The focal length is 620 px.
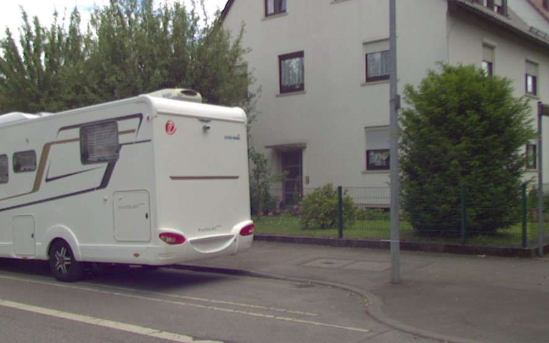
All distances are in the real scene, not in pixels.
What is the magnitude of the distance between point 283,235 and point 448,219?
11.4 feet

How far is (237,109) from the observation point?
10417 mm

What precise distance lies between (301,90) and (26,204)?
13554 mm

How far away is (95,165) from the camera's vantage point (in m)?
9.29

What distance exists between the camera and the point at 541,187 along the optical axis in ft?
36.6

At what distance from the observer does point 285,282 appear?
9.86 meters

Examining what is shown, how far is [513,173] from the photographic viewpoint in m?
12.8

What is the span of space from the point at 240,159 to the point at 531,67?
18955 mm

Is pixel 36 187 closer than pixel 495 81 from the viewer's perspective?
Yes

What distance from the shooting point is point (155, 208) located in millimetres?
8591

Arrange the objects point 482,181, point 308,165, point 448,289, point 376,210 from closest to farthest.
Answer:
point 448,289 < point 482,181 < point 376,210 < point 308,165

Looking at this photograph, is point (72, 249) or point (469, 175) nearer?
point (72, 249)

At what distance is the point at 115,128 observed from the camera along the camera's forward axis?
921 cm

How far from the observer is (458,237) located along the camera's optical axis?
1244 centimetres

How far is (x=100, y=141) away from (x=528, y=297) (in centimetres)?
620

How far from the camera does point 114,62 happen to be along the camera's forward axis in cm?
1791

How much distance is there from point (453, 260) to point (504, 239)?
5.63 ft

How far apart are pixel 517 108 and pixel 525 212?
1.94 metres

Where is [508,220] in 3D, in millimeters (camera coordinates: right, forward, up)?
(4239, 12085, -887)

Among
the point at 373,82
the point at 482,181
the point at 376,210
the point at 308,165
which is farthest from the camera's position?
the point at 308,165

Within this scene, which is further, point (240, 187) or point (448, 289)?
point (240, 187)

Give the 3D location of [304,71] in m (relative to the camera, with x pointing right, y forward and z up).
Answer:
(1.00, 22.06, 3.38)

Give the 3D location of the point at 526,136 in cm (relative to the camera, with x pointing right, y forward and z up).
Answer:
(468, 1244, 64)
